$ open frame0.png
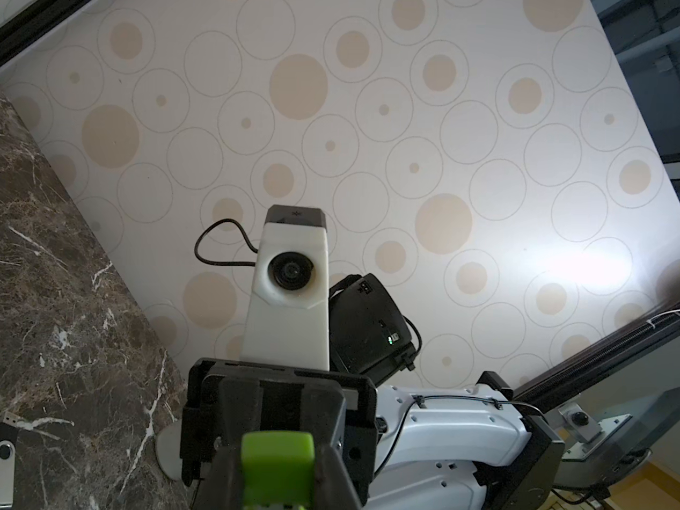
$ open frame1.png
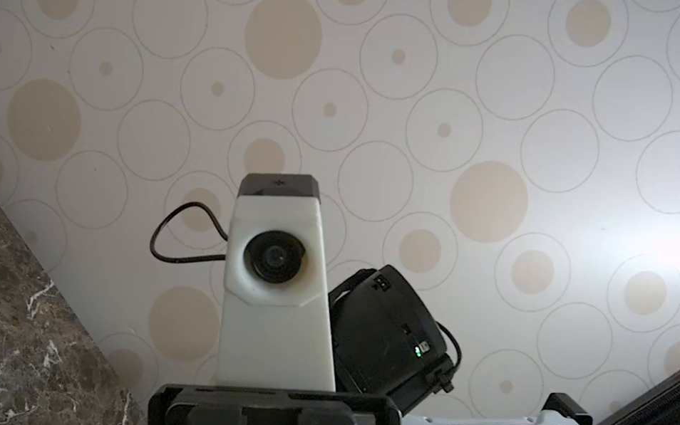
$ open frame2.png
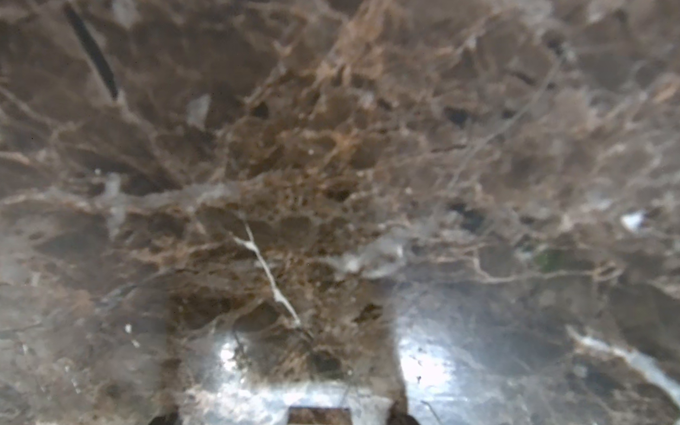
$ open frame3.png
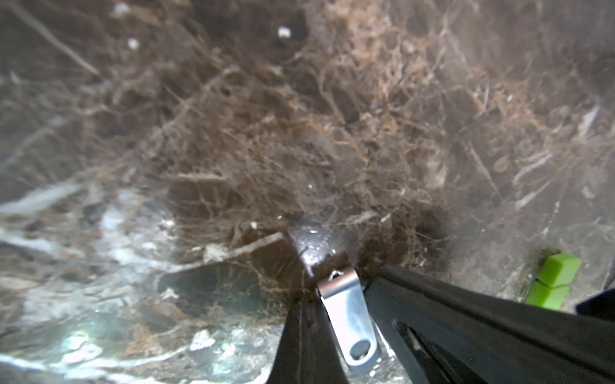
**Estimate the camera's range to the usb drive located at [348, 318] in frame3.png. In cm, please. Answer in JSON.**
{"value_cm": 9.7}

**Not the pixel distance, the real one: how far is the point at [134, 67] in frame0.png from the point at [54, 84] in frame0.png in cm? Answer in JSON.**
{"value_cm": 14.9}

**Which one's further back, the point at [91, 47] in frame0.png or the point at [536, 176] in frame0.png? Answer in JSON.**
{"value": "point at [536, 176] in frame0.png"}

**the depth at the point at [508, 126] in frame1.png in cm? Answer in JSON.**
{"value_cm": 71.7}

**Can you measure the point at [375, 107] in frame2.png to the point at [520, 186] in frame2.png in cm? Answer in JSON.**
{"value_cm": 3.5}

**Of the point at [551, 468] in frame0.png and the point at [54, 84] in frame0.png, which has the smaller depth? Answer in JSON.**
{"value": "point at [551, 468] in frame0.png"}

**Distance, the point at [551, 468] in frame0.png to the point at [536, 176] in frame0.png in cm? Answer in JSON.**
{"value_cm": 48.4}

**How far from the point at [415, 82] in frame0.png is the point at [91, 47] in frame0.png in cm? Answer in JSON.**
{"value_cm": 58.3}

